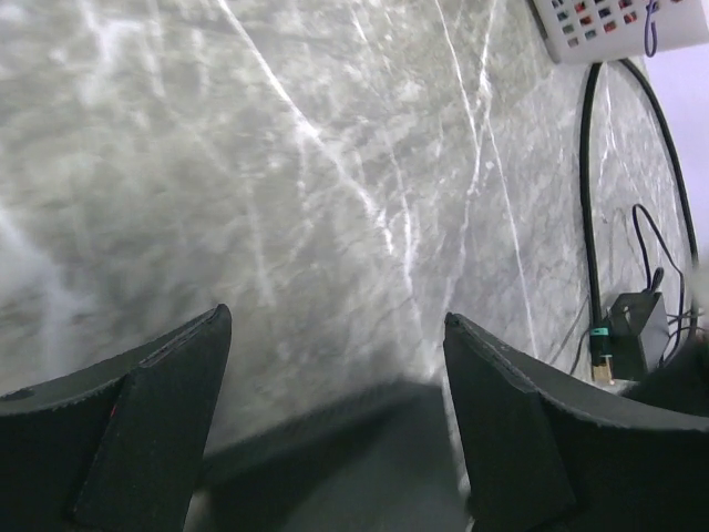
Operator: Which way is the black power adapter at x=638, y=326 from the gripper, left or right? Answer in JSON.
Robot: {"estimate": "right"}
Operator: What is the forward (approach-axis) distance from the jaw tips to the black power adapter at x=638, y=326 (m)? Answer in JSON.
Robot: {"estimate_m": 0.098}
